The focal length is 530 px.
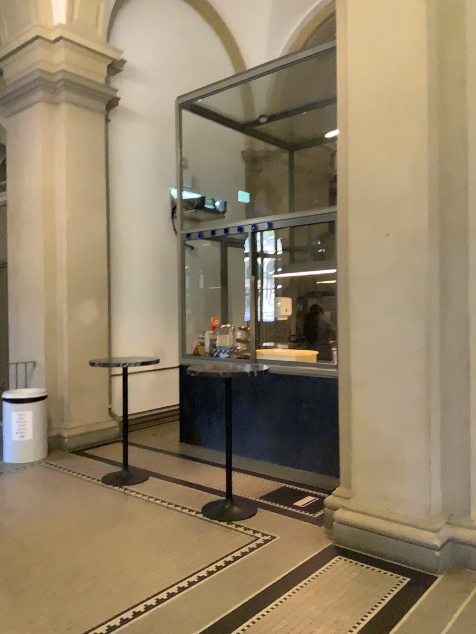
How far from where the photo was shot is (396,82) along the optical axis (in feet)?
11.0

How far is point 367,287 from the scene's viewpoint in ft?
11.4

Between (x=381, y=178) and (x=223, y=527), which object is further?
(x=223, y=527)

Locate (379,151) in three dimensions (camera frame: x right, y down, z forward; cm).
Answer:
(92, -103, 342)

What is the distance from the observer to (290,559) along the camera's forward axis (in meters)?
3.27

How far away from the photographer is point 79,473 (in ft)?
16.4

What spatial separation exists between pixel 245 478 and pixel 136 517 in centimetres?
121

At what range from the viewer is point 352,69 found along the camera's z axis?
11.7 ft

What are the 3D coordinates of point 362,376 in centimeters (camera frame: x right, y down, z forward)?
(82, 44, 349)

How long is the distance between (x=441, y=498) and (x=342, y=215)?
195cm

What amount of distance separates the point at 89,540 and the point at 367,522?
6.09 feet

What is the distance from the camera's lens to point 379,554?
332cm

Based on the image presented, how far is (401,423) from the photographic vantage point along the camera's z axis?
334cm

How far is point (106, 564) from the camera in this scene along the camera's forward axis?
3230mm

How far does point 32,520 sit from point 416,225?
3.42 metres

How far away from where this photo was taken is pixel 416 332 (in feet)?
10.8

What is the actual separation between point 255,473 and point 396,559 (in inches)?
75.5

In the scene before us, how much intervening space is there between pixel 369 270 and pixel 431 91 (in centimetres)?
116

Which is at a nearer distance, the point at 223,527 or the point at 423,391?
the point at 423,391

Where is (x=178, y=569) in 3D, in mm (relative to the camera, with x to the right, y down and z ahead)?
(-349, 1552, 3154)
